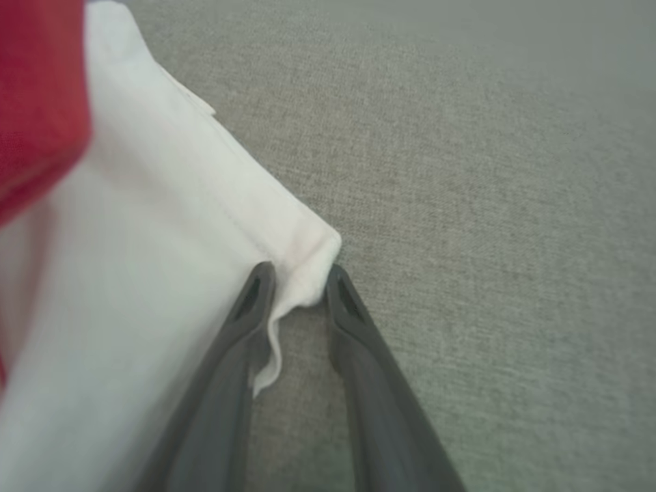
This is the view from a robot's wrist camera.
1. Can you tell how far the point at (186, 69) is from the camera (mm)? Just the number.
133
2. Can you tell how far the point at (389, 37) is from the camera (mm)? Just the number.
185
3. What's the range from the camera to the point at (162, 260) (mm)? Just the number.
92
4. If I'm looking through this camera, how far away is the point at (419, 74) (mm)? Just the number.
166
5. The point at (80, 272) vs the point at (227, 363): is the first one farther from the camera? Return a boolean.
true
6. how far between the point at (186, 69) and the point at (419, 74)
[mm] Just the number.
107
7. If I'm looking through this camera, how far away is the point at (291, 186) (mm)? Just the number.
112
8. Now find how far the point at (291, 186) is from the point at (162, 260). [mm] Just the number.
47
